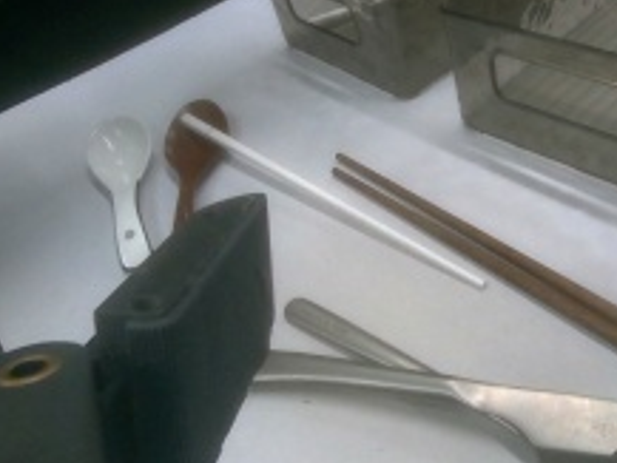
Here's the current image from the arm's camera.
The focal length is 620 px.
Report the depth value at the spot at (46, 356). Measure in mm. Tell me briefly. About 73 mm from the camera.
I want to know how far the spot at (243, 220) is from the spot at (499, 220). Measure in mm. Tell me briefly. It's about 229 mm.
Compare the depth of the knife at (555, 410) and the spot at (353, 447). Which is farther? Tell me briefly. It would be the spot at (353, 447).
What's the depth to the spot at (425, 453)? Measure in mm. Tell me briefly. The depth is 229 mm.
